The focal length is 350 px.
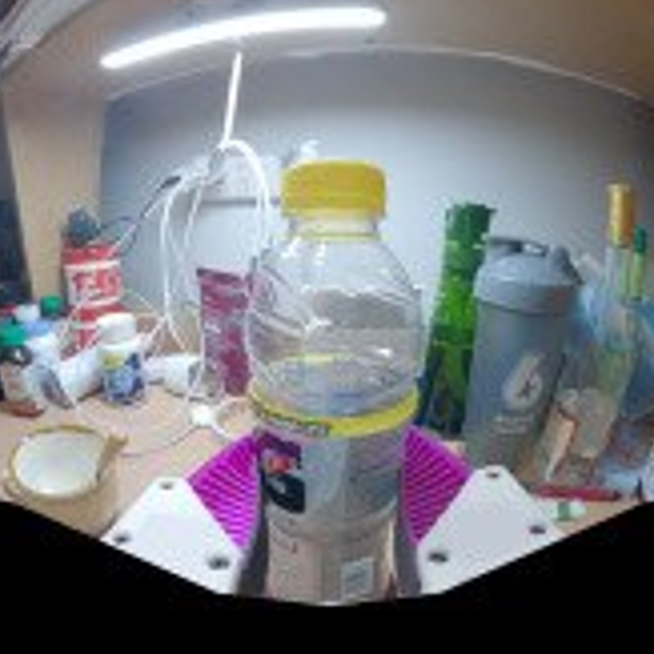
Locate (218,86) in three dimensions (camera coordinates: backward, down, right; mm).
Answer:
(-509, -434, -204)

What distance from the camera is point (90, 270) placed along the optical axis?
44.7 cm

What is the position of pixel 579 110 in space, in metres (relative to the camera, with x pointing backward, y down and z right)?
(-0.388, -0.355, 0.439)

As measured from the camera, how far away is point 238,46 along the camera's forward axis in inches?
10.50

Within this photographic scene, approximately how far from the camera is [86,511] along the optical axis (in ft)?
0.55

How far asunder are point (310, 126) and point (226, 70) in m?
0.21

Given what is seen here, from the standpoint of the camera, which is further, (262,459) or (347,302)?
(262,459)

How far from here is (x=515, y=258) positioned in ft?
0.81

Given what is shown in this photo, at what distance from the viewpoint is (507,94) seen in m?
0.42

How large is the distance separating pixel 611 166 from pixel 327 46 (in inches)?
20.33

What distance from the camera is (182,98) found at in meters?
0.52

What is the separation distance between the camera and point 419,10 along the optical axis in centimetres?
22.9

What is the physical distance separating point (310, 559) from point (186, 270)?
0.60 meters

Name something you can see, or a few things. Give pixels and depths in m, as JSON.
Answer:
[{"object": "bottle", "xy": [335, 383], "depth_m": 0.094}]

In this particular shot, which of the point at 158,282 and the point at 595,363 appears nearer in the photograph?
the point at 595,363

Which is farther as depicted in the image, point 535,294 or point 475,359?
point 475,359

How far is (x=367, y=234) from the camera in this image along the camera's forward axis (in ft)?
0.33

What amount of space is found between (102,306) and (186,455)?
31.3 cm
